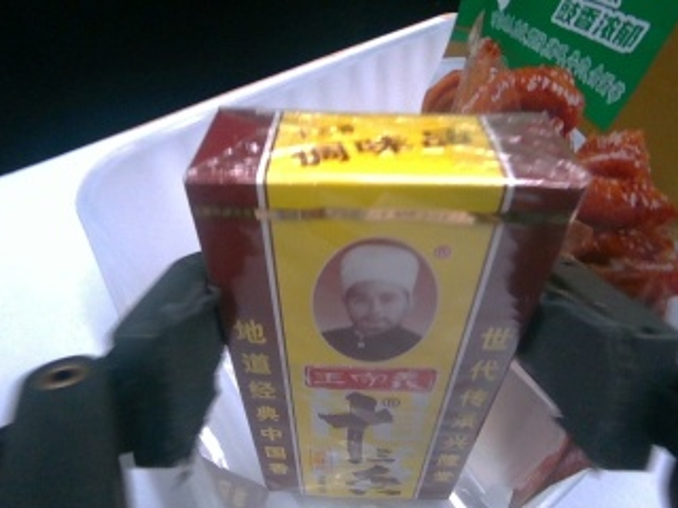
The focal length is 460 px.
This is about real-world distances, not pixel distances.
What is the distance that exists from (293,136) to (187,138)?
105mm

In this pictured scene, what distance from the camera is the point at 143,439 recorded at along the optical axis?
0.070m

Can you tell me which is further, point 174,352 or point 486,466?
point 486,466

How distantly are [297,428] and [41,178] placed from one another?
0.290 meters

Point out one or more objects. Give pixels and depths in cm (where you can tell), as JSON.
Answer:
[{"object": "green snack bag", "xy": [664, 64], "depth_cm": 9.7}, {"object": "clear plastic container", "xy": [145, 180]}]

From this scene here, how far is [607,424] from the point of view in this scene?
0.068 metres

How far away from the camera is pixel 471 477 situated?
0.159 meters

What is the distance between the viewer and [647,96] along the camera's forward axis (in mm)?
100

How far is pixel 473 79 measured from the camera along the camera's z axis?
0.160 m

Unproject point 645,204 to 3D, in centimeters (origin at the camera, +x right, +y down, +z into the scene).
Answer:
(6.5, -1.1, 9.8)

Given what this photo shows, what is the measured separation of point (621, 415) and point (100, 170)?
0.477 feet

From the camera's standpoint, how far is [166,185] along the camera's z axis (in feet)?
0.523

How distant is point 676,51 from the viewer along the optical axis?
0.311 feet

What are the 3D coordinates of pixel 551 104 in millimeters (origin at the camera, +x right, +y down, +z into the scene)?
(56, -40, 123)

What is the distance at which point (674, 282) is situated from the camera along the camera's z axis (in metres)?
0.094

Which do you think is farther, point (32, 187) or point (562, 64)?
point (32, 187)

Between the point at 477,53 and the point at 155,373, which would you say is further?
the point at 477,53

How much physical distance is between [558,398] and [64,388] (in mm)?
76
